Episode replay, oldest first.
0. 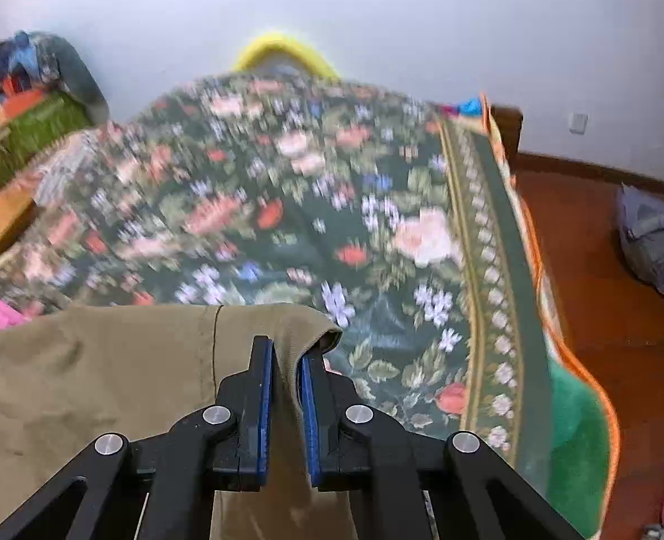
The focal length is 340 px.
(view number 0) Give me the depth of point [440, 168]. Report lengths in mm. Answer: 327mm
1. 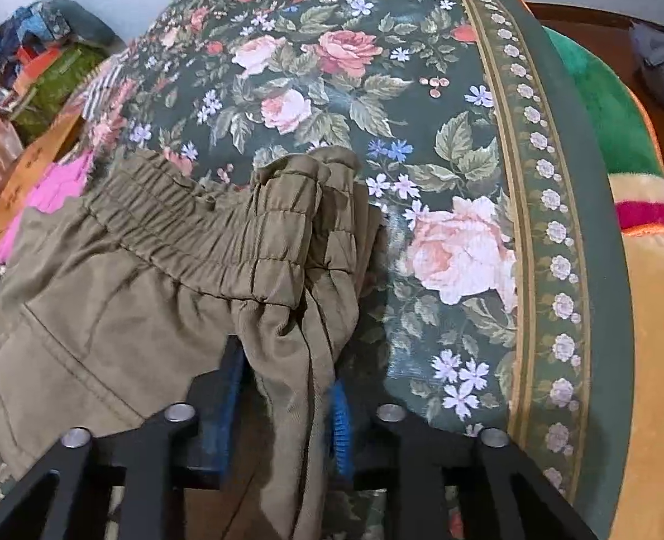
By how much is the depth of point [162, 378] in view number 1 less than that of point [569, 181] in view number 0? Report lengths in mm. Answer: 1131mm
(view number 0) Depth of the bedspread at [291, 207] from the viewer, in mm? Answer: 305mm
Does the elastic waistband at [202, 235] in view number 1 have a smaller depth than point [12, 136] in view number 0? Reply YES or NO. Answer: YES
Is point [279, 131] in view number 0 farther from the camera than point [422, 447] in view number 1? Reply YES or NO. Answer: YES
